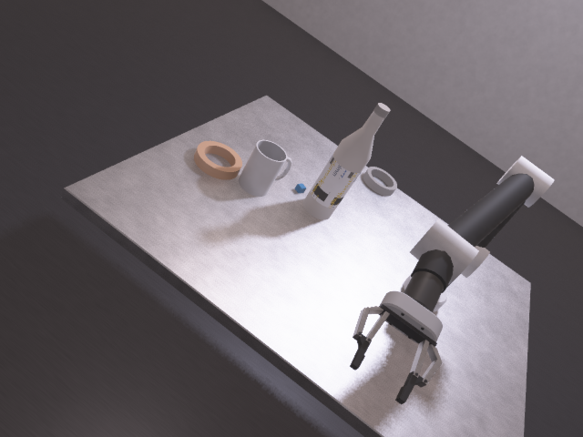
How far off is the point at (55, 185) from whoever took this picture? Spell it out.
One hundred ninety centimetres

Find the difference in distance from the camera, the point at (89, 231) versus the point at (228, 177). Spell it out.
Sixty-eight centimetres

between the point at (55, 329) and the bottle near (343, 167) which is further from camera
The point at (55, 329)

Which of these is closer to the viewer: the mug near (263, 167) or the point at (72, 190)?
The point at (72, 190)

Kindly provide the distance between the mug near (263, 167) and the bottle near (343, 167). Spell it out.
Eighteen centimetres

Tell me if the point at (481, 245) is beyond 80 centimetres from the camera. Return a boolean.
True

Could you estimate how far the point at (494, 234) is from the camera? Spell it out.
One hundred five centimetres

